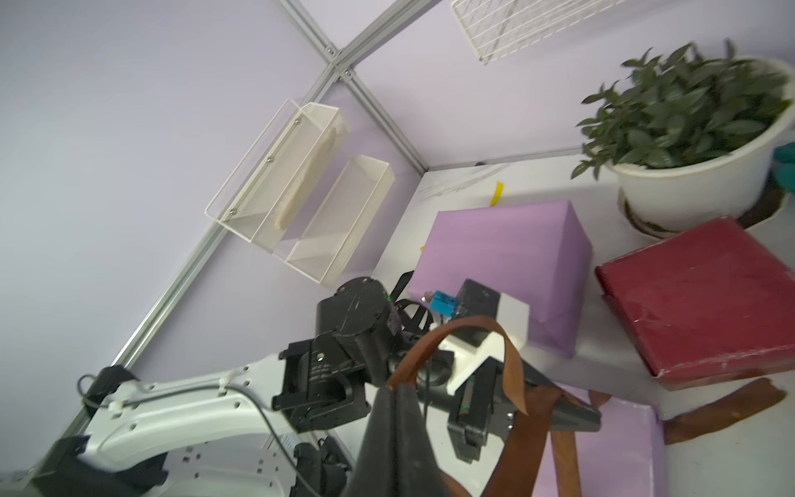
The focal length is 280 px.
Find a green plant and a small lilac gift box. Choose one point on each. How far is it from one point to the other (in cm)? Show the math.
Green plant: pixel (697, 106), depth ≈ 28.1 cm
Small lilac gift box: pixel (520, 249), depth ≈ 39.4 cm
Gap across the image ≈ 18.7 cm
Depth gap = 39.4 - 28.1 = 11.3 cm
Distance = √(gap across the image² + depth gap²) = √(18.7² + 11.3²) = 21.8 cm
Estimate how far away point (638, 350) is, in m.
0.314
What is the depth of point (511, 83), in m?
0.556
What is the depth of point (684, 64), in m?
0.299
